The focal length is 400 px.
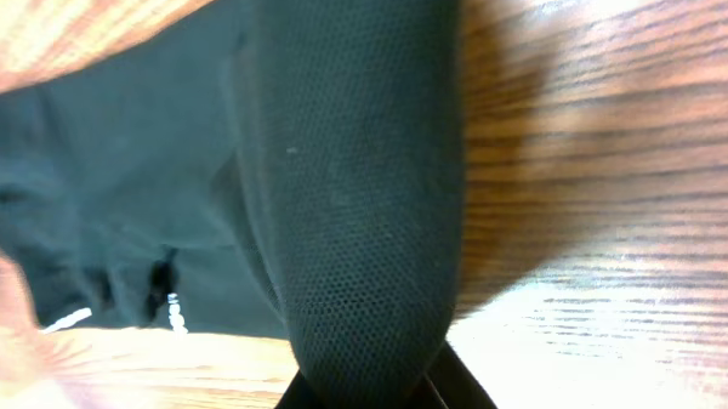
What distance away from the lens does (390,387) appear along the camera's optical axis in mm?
66

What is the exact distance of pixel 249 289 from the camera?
23.8 centimetres

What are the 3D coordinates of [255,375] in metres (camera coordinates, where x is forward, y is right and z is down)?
(0.294, -0.082, 0.129)

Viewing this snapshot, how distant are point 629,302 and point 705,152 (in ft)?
0.21

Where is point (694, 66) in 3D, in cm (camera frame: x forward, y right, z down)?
(11.9, 10.0, -4.2)

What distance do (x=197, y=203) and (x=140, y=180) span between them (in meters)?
0.05

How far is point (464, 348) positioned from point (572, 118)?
0.12 meters

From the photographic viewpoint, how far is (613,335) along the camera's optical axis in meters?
0.16

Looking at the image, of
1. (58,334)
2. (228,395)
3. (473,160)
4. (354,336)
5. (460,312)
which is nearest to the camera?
(354,336)

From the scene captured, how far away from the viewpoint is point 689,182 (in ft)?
0.43

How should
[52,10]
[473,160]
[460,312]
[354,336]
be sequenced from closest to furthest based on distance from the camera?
[354,336] → [473,160] → [460,312] → [52,10]

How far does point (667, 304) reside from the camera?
0.15 m

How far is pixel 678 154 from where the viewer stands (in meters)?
0.13

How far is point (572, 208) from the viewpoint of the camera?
0.15 meters

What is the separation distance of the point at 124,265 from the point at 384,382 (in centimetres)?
28.3

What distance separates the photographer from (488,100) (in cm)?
14.8

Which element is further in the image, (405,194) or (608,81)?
(608,81)

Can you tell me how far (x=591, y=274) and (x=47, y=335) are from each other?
56.9 cm

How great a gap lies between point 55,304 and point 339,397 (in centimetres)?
37.7

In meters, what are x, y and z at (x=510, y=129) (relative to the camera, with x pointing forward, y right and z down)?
(0.149, 0.055, -0.028)

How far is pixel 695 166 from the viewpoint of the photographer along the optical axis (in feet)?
0.42

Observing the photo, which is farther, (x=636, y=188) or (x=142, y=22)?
(x=142, y=22)

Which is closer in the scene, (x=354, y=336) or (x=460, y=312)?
(x=354, y=336)
